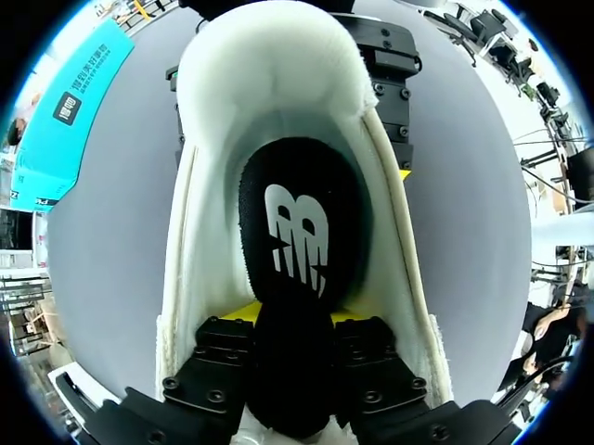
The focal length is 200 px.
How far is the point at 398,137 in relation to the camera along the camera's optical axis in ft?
0.252

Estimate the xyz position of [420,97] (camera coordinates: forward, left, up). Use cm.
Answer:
(13.7, -12.8, 13.3)

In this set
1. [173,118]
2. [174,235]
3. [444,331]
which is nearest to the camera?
[174,235]

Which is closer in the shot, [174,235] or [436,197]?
[174,235]

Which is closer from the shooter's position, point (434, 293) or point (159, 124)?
point (434, 293)

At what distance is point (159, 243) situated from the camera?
142mm

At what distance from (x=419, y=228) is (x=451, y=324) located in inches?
4.07

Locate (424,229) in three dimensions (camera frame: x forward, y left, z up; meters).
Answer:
(0.131, -0.102, -0.002)

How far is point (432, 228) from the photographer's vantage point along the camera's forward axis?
0.130m

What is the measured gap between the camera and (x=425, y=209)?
5.17 inches

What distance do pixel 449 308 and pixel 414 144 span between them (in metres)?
0.149

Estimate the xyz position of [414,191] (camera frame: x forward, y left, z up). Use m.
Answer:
(0.133, -0.094, 0.028)

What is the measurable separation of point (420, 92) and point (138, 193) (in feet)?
1.005

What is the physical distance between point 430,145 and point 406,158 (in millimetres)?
97

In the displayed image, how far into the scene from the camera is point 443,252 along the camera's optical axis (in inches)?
5.06

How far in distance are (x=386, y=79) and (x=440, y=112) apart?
13.2 cm

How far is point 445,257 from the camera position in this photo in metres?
0.128

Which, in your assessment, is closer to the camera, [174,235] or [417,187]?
[174,235]

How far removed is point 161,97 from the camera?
0.501 feet

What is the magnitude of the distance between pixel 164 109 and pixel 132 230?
0.438ft

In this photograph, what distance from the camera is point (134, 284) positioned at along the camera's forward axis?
0.465 ft

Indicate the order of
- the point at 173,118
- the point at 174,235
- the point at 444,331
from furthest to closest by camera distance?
1. the point at 173,118
2. the point at 444,331
3. the point at 174,235

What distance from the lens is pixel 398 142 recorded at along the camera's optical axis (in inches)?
3.01
